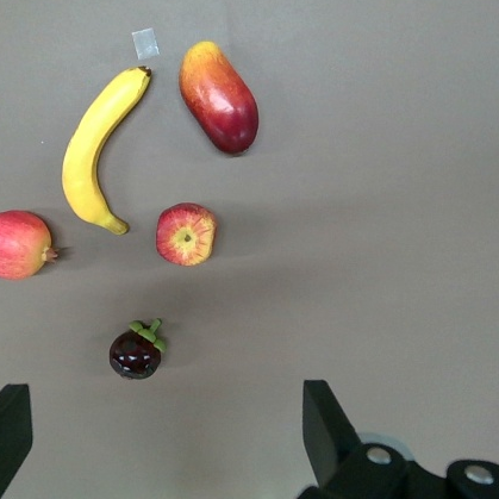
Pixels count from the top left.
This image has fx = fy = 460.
Operator: Leave the rightmost of the two items and take the other. Which one gets taken, the banana located at <81, 160> or the apple located at <186, 235>?
Robot: the banana
Operator: If this photo were cropped to just its left half, would most of the banana located at <81, 160> survive the crop?
Robot: yes
Operator: A graduated filter darkens the photo progressively toward its bottom edge. Which of the apple located at <186, 235> or the banana located at <81, 160> gets darkened more?
Robot: the apple
